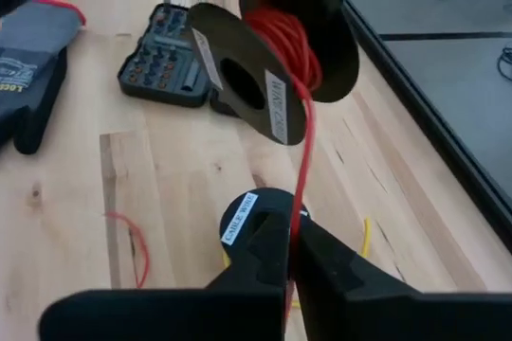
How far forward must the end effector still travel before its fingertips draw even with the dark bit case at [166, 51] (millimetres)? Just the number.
275
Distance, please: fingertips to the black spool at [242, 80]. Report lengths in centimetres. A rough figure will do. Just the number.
7
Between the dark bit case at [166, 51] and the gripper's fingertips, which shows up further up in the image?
The dark bit case at [166, 51]
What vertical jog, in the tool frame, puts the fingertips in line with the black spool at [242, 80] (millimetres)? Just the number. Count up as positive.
46
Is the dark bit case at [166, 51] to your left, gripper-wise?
Yes
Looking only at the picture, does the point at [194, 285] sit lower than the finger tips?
Yes
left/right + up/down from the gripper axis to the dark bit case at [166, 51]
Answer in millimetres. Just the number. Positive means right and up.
(-118, 62)
